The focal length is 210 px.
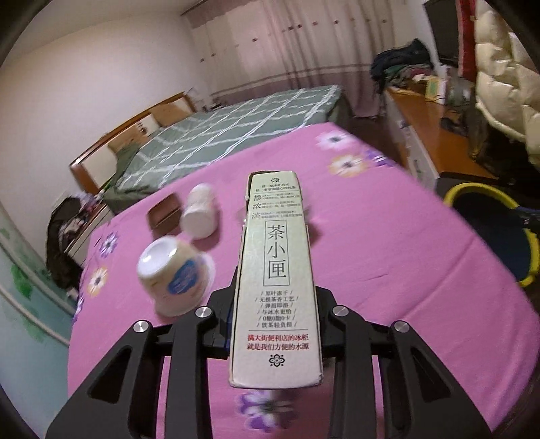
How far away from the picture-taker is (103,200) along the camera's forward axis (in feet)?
4.935

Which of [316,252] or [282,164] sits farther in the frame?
[282,164]

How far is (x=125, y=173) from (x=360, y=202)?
75.06 inches

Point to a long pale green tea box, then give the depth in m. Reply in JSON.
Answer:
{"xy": [275, 270], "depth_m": 0.088}

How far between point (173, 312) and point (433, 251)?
280 mm

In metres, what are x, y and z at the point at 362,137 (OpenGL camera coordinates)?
(1.044, 0.941, -2.011)

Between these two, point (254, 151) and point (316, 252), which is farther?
point (254, 151)

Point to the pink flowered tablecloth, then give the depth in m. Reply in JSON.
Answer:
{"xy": [387, 253], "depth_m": 0.183}

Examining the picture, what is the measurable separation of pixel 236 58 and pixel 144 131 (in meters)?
1.748

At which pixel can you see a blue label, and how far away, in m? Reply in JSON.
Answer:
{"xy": [184, 277], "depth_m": 0.181}

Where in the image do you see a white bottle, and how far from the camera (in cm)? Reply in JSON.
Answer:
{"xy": [199, 212], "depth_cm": 25.1}

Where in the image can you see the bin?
(526, 243)

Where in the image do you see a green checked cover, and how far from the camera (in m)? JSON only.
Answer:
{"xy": [219, 134], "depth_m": 1.351}

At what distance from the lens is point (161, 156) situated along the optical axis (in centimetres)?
150.3

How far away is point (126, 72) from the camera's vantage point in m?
1.582

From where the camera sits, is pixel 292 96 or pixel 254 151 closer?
pixel 254 151

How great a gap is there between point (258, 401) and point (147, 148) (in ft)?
7.044

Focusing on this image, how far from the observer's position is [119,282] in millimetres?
263

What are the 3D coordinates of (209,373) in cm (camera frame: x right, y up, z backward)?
(-5.2, -13.5, -14.5)

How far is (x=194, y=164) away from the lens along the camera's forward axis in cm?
102.8

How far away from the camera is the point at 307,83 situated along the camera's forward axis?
237.1 centimetres

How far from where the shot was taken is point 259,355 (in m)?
0.061

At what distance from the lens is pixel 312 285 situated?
3.19 inches
